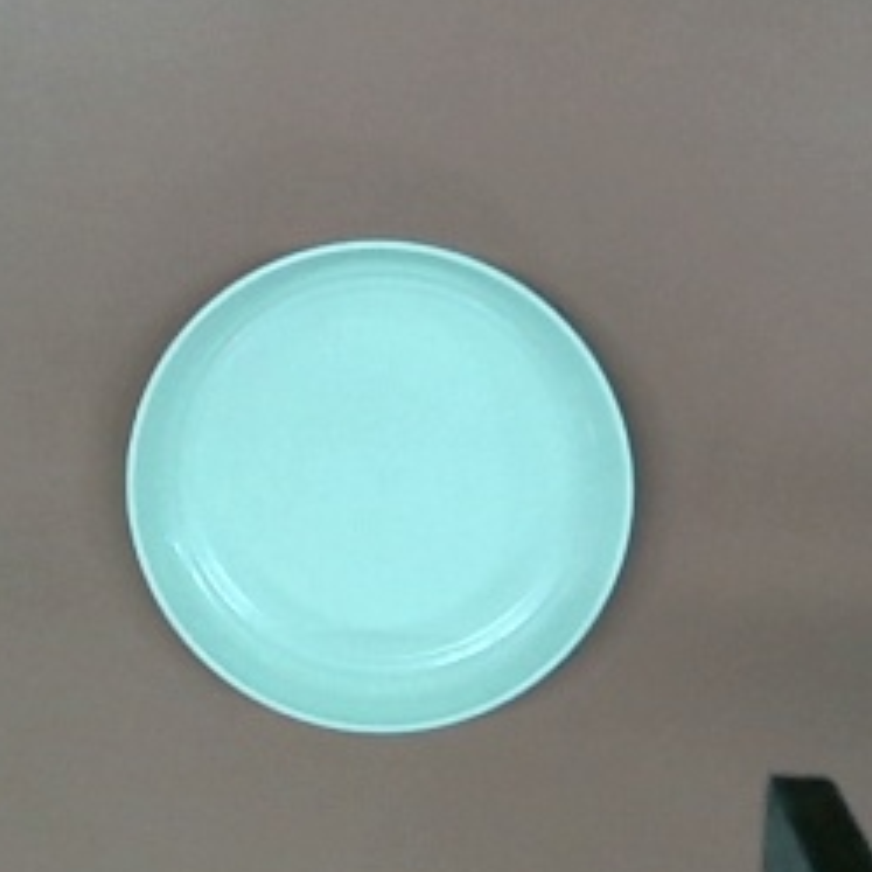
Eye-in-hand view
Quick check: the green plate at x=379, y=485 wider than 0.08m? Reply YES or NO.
YES
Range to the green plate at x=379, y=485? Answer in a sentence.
The distance between the lens and the green plate at x=379, y=485 is 553mm.
